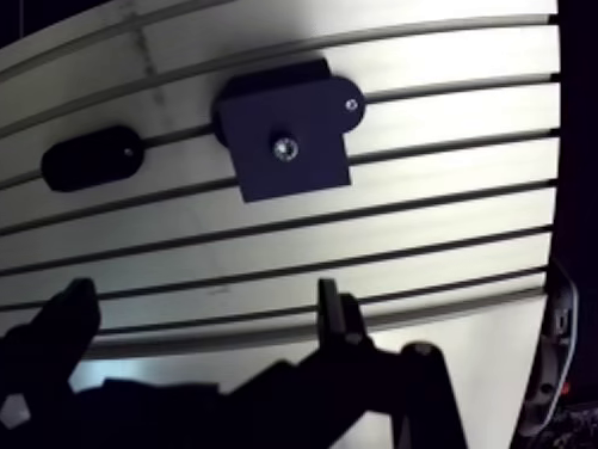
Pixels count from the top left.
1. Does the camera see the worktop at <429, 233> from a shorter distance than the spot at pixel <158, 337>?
yes
